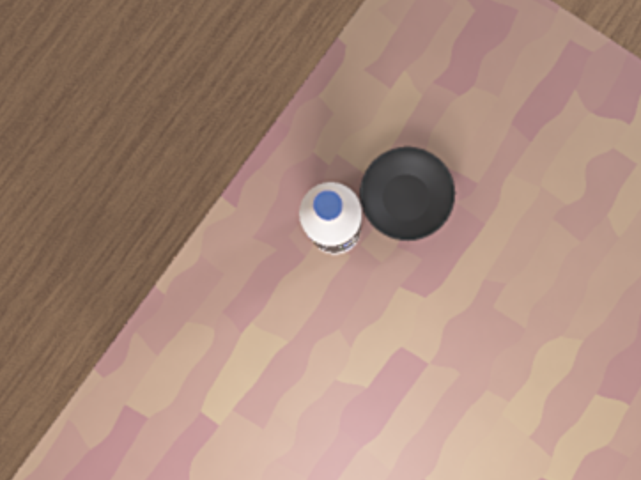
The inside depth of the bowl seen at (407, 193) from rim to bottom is 30 millimeters.
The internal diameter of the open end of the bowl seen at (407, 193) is 114 millimeters.
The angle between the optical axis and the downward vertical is 7 degrees.
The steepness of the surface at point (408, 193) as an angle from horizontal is 0 degrees.
